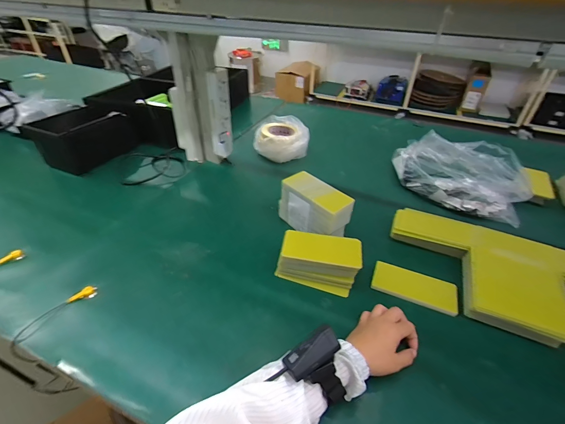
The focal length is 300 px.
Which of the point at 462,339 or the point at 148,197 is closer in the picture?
the point at 462,339

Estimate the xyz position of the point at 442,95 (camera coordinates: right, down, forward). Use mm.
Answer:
(1334, -966, 2503)

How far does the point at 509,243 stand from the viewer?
603 mm

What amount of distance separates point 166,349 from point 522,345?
548 mm

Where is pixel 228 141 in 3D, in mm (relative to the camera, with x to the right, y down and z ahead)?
(-150, -195, 831)

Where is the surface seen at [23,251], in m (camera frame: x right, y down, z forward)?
(-0.516, 0.079, 0.601)

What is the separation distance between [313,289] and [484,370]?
27.3 cm

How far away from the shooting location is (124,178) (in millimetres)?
818

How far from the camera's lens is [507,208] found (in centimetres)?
71.0

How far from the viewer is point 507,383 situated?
1.350ft

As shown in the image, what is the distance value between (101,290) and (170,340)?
17.1cm

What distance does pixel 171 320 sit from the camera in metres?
0.50

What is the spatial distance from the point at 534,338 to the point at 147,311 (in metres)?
0.62

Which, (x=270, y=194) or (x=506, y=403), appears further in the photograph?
(x=270, y=194)

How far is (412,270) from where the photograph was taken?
1.863ft

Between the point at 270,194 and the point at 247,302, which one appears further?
the point at 270,194

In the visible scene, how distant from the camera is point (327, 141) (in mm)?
1050

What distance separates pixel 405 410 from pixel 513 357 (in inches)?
7.52

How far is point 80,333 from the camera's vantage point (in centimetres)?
46.8

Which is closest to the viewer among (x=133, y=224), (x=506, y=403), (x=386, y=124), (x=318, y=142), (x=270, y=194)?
(x=506, y=403)

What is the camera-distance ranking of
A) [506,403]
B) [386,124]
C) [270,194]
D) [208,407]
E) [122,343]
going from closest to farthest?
1. [208,407]
2. [506,403]
3. [122,343]
4. [270,194]
5. [386,124]

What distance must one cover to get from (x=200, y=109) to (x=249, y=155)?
0.20 meters

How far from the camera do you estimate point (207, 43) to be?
2.199ft
